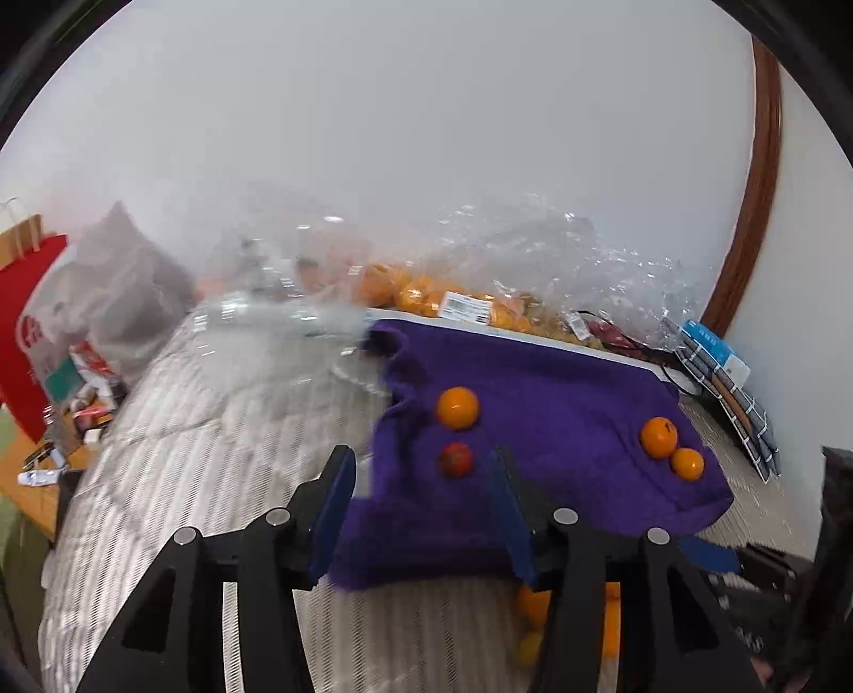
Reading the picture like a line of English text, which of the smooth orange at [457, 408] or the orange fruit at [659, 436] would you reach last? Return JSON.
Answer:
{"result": "the orange fruit"}
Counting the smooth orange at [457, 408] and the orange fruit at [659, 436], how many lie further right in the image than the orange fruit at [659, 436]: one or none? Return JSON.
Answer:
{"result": "none"}
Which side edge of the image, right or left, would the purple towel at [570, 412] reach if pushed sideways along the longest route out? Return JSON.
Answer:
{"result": "left"}
